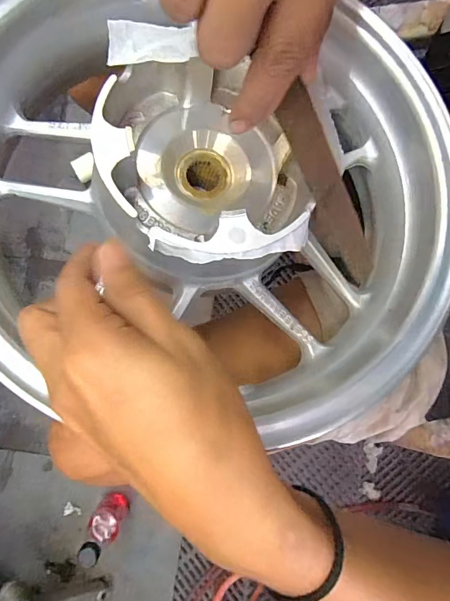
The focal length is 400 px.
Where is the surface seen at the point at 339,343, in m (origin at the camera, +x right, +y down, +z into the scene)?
(0.078, 0.030, 0.289)

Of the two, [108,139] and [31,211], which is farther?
[31,211]

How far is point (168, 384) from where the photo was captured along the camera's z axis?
0.480 feet

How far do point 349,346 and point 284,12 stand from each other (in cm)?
20.2

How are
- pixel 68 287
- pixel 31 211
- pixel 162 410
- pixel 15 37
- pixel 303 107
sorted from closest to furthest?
pixel 162 410 < pixel 68 287 < pixel 303 107 < pixel 15 37 < pixel 31 211

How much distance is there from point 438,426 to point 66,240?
0.727 m

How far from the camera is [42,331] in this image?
0.575 feet

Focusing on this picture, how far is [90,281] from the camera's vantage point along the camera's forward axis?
7.10 inches

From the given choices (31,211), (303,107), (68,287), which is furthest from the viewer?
(31,211)

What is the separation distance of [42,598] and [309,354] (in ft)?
2.267

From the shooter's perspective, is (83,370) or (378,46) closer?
(83,370)

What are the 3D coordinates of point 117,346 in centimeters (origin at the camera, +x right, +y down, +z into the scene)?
(-4.2, 1.7, 14.9)

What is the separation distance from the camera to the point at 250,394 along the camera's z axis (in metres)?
0.263

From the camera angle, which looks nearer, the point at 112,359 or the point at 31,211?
the point at 112,359

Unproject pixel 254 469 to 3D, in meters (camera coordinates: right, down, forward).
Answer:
(0.010, 0.063, 0.153)

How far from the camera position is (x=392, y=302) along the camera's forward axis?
290 millimetres

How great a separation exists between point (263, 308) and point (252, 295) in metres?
0.012

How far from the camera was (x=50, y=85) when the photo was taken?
29.5cm

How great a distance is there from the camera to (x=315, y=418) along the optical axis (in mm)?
235

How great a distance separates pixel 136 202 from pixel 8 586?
677 mm

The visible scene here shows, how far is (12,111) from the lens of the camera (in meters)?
0.273

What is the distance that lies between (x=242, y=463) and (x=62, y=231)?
2.576ft

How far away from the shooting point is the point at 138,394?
5.67 inches
